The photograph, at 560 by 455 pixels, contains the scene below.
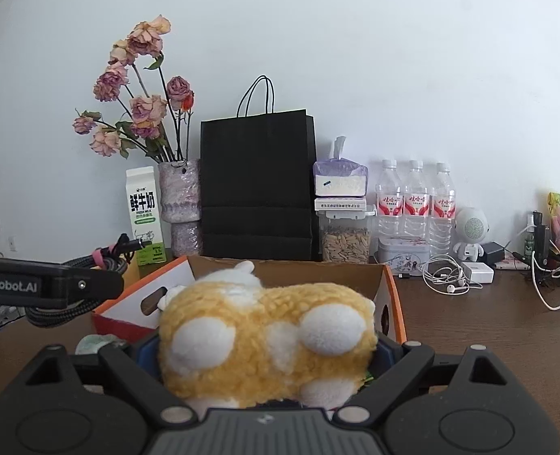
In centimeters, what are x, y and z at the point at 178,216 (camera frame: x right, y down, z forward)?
(-24.0, -2.9, 68.7)

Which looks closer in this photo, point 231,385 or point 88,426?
point 88,426

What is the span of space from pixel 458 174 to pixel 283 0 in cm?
61.5

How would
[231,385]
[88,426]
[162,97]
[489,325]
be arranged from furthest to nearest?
[162,97] > [489,325] > [231,385] > [88,426]

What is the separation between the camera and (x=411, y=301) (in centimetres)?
44.9

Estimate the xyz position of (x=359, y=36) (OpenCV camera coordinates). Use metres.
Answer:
(0.194, -0.467, 0.606)

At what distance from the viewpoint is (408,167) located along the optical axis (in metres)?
0.626

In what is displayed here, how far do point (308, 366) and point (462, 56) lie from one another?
78.6cm

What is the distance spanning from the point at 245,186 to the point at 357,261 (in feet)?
0.923

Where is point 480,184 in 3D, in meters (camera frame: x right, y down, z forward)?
(0.479, -0.112, 0.601)

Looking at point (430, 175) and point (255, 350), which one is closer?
point (255, 350)

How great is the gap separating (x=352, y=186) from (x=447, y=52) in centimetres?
44.6

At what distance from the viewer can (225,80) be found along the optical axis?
713 millimetres

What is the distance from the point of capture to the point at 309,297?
10.7 centimetres

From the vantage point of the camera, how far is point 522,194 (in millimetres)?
570

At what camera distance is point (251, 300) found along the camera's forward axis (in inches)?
4.25

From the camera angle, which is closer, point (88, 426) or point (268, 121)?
point (88, 426)

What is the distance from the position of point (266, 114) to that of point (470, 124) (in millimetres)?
477

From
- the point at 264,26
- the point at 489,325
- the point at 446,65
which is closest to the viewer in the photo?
the point at 489,325

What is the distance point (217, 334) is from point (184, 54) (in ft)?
2.820

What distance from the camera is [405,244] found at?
56.1cm

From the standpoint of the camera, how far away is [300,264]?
1.469 feet

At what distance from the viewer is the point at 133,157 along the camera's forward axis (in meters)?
0.832
